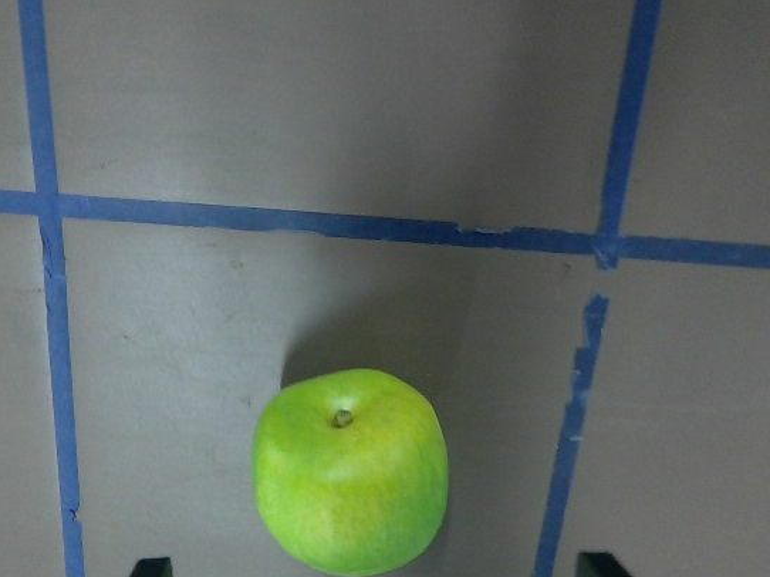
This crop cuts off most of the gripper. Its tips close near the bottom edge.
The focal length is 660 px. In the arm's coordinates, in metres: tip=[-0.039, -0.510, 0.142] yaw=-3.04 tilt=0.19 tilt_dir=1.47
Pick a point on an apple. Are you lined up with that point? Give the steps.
Apple: pixel (348, 442)
Spot straight below the gripper: (362, 402)
Error right in the picture ≈ -0.006 m
Error up in the picture ≈ -0.008 m
Picture right, in the arm's axes = (cos(yaw), sin(yaw)) = (cos(-3.04), sin(-3.04)) = (-0.995, -0.101)
Picture up, in the arm's axes = (-sin(yaw), cos(yaw)) = (0.101, -0.995)
Move = error right · picture right + error up · picture up = -0.006 · (-0.995, -0.101) + (-0.008) · (0.101, -0.995) = (0.005, 0.009) m
Target = tip + move = (-0.039, -0.510) + (0.005, 0.009) = (-0.034, -0.501) m
Length of the move = √(0.005² + 0.009²) = 0.010 m
Lined up (within 0.02 m)? 0.010 < 0.02, so yes
